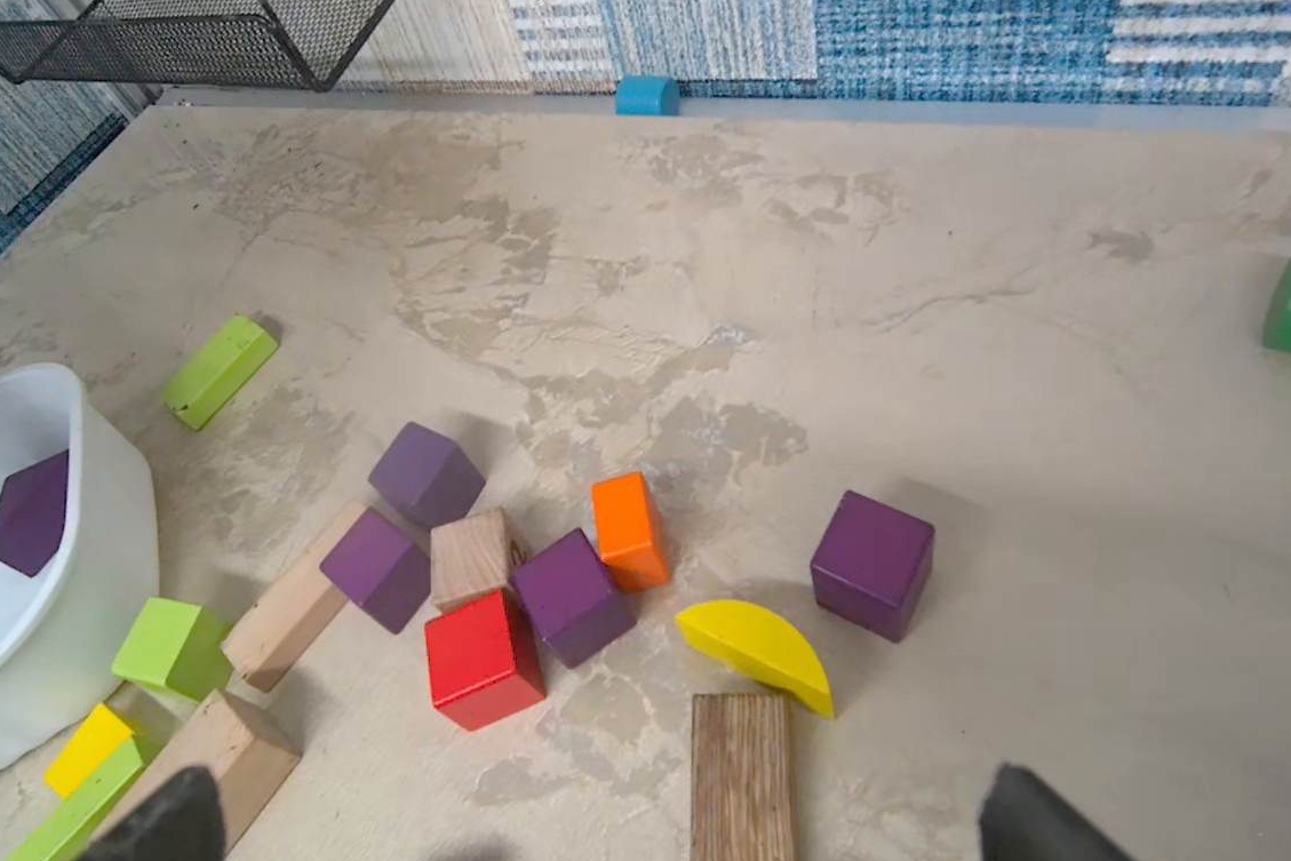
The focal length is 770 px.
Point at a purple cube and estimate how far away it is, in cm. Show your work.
Location: (873, 555)
Edge pixels: (849, 620), (896, 509)
Apparent size = √((896 - 849)² + (620 - 509)²) = 121 px
Actual size ≈ 3.7 cm
Distance = focal length × actual size / apparent size = 770 × 3.7 / 121 = 23.5 cm
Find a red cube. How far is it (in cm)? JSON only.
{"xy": [484, 664], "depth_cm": 25.9}
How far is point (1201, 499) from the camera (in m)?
0.251
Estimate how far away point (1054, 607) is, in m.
0.246
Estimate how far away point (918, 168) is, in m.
0.369
